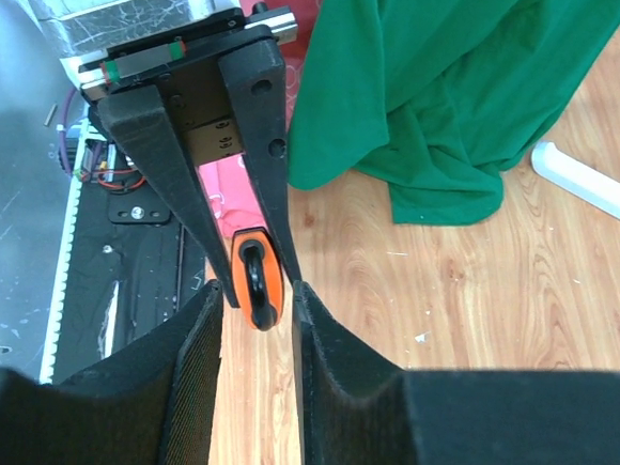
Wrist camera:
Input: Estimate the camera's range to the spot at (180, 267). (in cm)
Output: 49.1 centimetres
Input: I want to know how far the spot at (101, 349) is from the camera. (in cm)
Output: 44.6 centimetres
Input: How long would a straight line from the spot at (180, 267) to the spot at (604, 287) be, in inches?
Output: 18.4 inches
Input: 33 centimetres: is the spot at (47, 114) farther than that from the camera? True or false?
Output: true
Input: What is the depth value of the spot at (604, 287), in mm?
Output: 528 millimetres
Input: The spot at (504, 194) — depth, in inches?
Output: 22.1 inches
